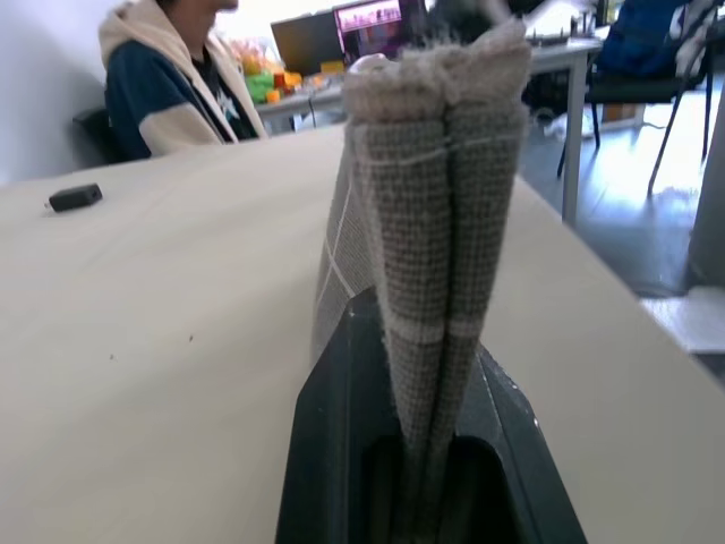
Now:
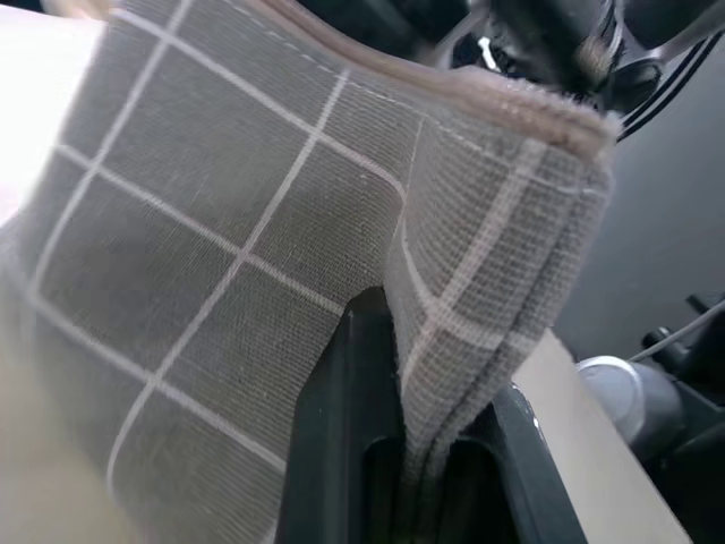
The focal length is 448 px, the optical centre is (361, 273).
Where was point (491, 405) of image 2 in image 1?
on the gripper
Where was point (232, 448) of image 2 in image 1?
out of view
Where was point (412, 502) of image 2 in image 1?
on the gripper
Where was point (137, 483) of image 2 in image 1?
out of view
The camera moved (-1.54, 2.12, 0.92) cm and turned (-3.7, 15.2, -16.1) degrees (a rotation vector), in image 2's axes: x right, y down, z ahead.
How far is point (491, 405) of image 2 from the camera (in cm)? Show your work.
Same point in image 1: it moves with the camera, so can't triangulate
Estimated depth ≈ 6.0 cm
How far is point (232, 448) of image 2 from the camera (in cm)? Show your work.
Same point in image 1: out of view, so can't triangulate
Estimated depth ≈ 8.5 cm
